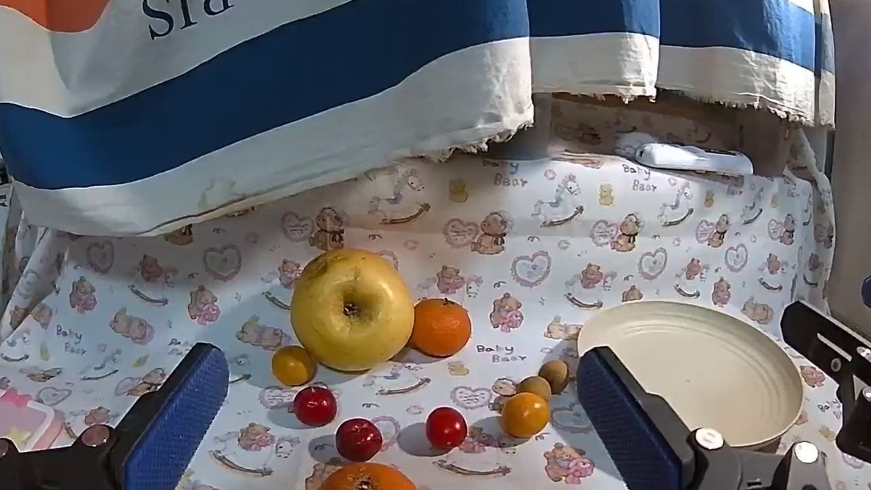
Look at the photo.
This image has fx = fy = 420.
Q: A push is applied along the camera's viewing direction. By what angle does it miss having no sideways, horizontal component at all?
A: Approximately 71°.
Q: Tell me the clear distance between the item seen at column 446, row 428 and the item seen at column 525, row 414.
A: Approximately 0.9 in.
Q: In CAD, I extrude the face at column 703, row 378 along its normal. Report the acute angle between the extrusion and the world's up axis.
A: Approximately 2°.
